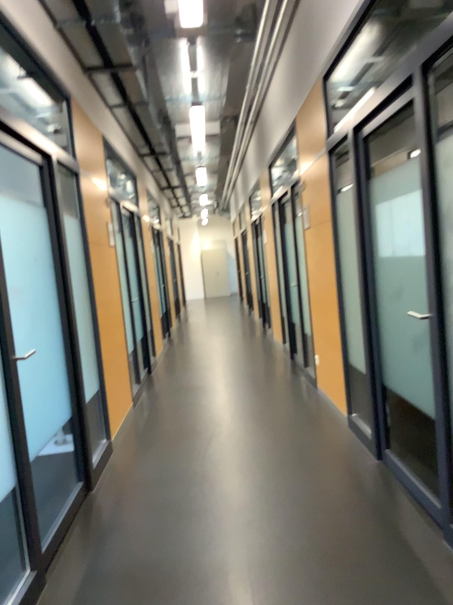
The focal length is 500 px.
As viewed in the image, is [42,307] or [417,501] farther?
[42,307]

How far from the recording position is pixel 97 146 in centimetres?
434

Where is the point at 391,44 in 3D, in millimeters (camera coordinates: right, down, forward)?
(1303, -2026, 3971)

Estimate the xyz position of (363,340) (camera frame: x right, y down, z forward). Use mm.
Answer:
(879, 256, 3236)

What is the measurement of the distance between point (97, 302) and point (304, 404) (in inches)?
79.4

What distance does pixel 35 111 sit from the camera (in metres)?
2.69

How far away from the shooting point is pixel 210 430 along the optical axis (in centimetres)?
399

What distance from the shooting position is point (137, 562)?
2.31 meters

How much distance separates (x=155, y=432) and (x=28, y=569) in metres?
2.00

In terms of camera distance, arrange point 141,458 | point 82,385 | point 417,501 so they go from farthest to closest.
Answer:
point 141,458, point 82,385, point 417,501

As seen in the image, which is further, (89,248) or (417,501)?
(89,248)

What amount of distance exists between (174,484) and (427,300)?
186 centimetres

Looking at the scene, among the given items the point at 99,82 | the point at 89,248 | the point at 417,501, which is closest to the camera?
the point at 417,501

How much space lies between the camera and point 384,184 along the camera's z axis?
2660 millimetres

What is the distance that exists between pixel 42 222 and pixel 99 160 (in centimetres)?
167

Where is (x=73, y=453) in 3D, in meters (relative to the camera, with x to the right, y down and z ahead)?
(-1.06, 1.05, 3.45)

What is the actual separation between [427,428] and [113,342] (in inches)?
96.4

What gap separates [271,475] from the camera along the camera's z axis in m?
3.07

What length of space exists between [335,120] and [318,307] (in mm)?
1542

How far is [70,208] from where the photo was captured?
328 cm

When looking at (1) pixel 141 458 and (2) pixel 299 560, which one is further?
(1) pixel 141 458

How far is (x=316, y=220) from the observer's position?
4.21 metres

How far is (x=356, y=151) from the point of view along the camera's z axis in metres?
2.98
